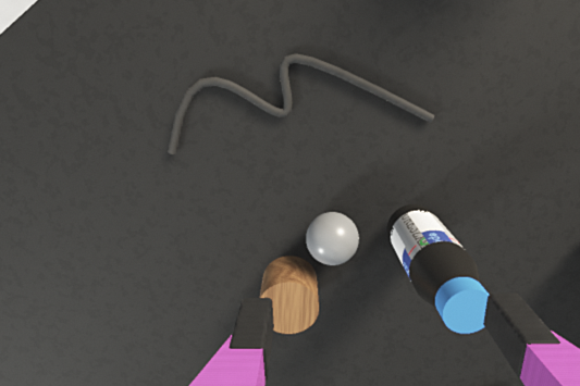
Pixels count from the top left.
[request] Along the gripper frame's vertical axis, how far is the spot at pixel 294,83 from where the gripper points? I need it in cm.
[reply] up 5.2
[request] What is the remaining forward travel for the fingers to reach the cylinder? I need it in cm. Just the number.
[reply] 16.1
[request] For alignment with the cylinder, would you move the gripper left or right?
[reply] left
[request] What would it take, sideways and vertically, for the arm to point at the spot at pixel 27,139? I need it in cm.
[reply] left 24.4 and up 0.9
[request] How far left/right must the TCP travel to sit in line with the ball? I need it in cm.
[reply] left 0.2
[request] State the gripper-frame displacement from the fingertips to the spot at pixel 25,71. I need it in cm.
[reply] left 23.4, up 6.1 and forward 20.2
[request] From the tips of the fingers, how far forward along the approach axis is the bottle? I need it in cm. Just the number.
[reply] 11.3
